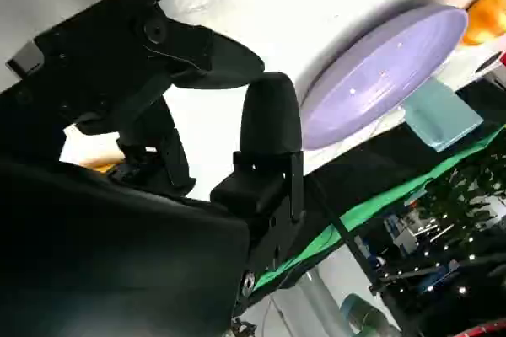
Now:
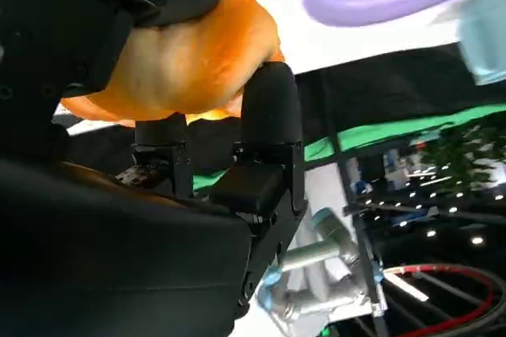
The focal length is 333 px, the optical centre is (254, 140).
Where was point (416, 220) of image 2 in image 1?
[441, 280]
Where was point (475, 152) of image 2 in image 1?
[465, 194]
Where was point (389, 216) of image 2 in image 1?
[413, 285]
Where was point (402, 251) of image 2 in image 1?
[442, 319]
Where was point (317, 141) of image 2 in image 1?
[324, 230]
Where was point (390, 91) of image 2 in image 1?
[370, 168]
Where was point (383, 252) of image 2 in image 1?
[423, 328]
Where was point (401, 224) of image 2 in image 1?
[428, 289]
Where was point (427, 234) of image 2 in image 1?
[460, 291]
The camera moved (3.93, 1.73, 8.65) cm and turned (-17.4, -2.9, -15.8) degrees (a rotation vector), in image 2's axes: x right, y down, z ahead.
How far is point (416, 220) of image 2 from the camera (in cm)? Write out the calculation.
Match in image 1: (441, 280)
Lens distortion: small
With the camera's turn undone = (441, 280) rotated by (17.4, 2.9, 15.8) degrees = (415, 218)
Parallax in y = 218 − 220 = -2 px, too small to triangulate
Estimated depth ≈ 519.4 cm
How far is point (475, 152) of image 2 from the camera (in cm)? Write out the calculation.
Match in image 1: (465, 194)
Lens distortion: small
With the camera's turn undone = (465, 194) rotated by (17.4, 2.9, 15.8) degrees = (473, 152)
Parallax in x = 473 − 475 = -2 px, too small to triangulate
Estimated depth ≈ 355.7 cm
